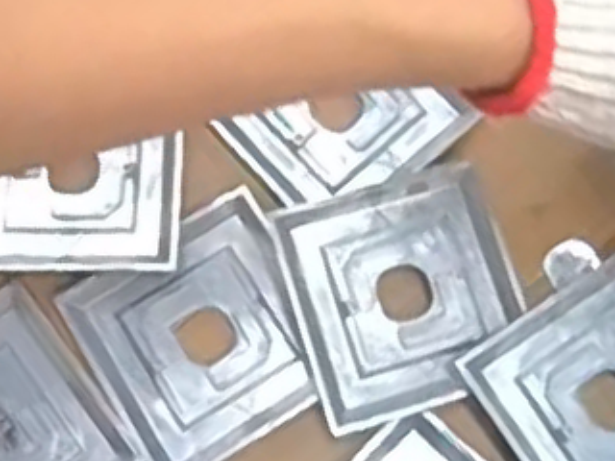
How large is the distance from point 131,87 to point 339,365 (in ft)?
0.61

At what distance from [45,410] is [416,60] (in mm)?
223

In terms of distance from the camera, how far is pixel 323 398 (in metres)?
0.45

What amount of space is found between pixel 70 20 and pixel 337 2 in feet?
0.24

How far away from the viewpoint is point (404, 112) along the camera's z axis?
19.36 inches

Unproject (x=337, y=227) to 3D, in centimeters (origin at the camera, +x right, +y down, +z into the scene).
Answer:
(1.1, -0.1, 46.6)

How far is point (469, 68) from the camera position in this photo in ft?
1.10

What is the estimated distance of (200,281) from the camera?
47.1cm

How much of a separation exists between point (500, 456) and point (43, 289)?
7.56 inches

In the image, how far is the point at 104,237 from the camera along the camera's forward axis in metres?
0.47

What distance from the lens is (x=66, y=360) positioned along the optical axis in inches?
18.41

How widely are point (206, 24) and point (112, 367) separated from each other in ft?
0.67

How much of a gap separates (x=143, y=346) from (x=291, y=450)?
0.235 ft

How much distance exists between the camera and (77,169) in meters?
0.48

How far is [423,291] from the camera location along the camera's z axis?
0.47 m

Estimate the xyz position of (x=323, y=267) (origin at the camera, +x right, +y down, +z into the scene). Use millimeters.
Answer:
(6, 15, 461)

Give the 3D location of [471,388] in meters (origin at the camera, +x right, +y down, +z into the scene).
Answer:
(0.063, 0.061, 0.456)

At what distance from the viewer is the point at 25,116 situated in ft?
0.98
